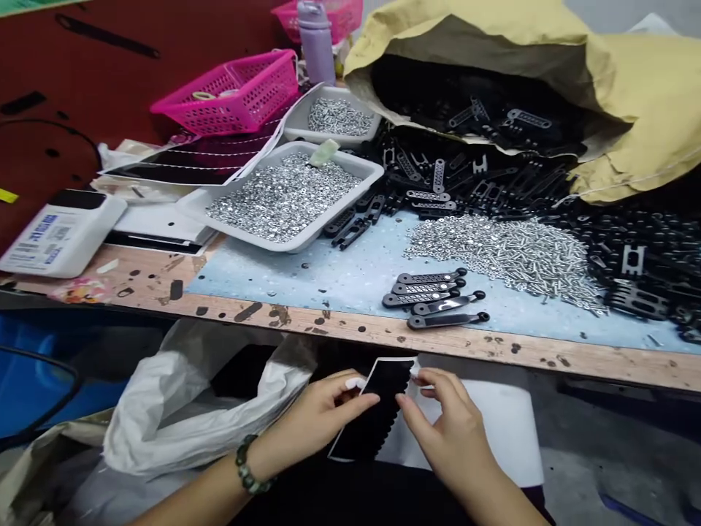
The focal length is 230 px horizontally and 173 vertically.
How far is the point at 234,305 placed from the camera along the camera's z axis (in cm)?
31.1

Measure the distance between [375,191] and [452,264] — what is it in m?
0.205

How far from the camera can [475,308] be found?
280mm

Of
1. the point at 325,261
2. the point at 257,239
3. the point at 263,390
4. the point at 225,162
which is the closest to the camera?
the point at 257,239

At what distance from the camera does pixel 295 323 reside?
29.1 centimetres

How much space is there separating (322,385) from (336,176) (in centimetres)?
40.6

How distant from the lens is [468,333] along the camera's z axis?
0.863ft

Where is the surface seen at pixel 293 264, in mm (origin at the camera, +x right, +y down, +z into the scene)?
(-76, 3, 341)

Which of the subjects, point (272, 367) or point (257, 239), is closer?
point (257, 239)

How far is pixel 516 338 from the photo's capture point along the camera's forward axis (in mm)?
254

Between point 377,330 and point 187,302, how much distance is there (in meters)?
0.236

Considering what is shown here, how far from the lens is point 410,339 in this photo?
0.266 metres

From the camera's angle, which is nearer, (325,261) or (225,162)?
(325,261)

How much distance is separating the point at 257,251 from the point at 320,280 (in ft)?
0.371

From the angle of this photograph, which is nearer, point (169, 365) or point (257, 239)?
point (257, 239)

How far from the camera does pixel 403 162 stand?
372 millimetres

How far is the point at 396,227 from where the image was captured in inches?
14.50

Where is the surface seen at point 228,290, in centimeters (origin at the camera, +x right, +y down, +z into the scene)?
(-14.9, 4.6, 32.3)

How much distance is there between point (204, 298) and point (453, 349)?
0.315m

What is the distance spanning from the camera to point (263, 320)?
0.970ft

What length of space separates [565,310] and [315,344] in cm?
41.2

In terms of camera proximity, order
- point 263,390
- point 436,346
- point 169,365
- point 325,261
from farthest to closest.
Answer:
point 169,365 > point 263,390 > point 325,261 > point 436,346

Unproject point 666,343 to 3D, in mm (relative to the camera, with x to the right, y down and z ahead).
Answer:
(406, 139, 229)
